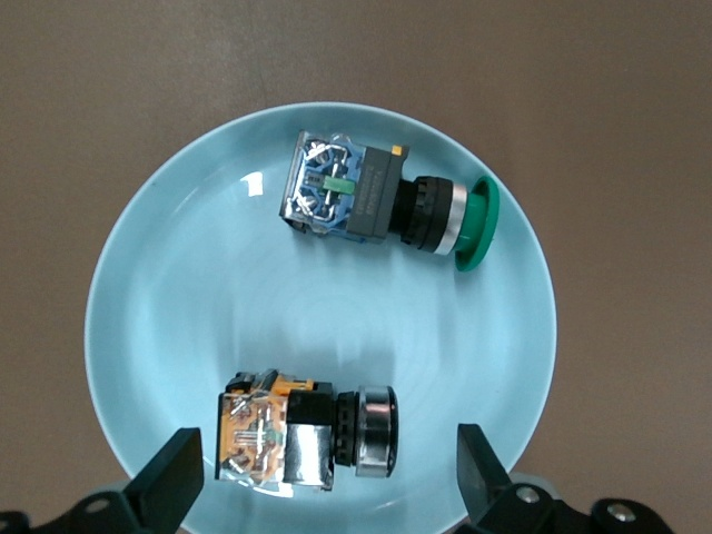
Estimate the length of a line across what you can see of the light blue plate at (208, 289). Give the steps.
Real size ≈ 18.2 cm
Opposite edges: (87, 318), (554, 318)
Apparent size = 554 − 87 = 467 px
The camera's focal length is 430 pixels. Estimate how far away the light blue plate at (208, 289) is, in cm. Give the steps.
Distance from the camera = focal length × real size ÷ apparent size = 430 × 18.2 ÷ 467 = 16.8 cm
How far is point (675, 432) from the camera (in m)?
0.206
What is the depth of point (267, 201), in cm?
17.9
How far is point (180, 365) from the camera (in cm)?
17.8
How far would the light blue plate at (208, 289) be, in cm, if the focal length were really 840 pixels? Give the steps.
Distance from the camera = focal length × real size ÷ apparent size = 840 × 18.2 ÷ 467 = 32.7 cm
